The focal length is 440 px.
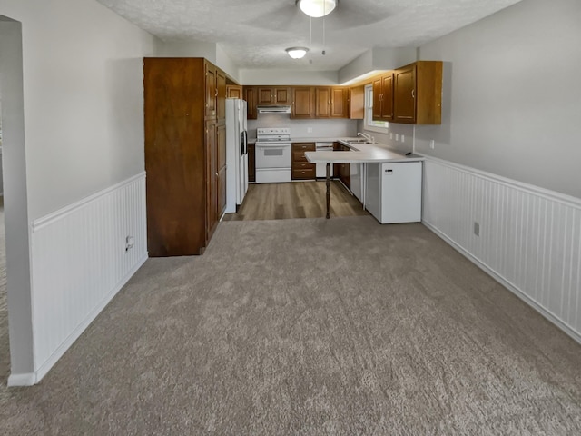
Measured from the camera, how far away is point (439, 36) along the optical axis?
5125 mm

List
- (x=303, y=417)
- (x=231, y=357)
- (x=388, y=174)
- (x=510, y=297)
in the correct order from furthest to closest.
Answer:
1. (x=388, y=174)
2. (x=510, y=297)
3. (x=231, y=357)
4. (x=303, y=417)

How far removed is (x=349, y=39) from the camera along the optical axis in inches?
214

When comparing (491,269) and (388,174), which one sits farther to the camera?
(388,174)

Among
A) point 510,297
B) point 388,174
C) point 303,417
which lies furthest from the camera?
point 388,174

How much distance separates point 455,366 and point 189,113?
10.7 ft

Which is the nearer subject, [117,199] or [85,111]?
[85,111]

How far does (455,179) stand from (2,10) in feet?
13.7

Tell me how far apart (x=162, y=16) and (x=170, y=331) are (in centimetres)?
282

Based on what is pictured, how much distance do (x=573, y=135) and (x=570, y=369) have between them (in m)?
1.48

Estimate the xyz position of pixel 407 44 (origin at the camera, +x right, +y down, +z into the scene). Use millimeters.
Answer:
(1512, -2242, 5746)

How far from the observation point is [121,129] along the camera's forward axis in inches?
148

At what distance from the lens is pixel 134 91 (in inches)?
161

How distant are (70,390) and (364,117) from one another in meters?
7.93

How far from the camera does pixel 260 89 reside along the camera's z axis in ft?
30.5

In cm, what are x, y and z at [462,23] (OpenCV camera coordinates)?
(169, -191, 435)

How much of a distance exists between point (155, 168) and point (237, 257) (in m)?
1.22

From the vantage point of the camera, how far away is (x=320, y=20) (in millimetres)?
4359

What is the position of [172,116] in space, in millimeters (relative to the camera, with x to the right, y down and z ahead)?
(-1163, -1002, 4387)

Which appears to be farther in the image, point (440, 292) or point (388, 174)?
point (388, 174)

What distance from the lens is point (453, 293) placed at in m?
3.57

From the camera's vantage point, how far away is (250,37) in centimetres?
528

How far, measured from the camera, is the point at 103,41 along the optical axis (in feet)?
11.2
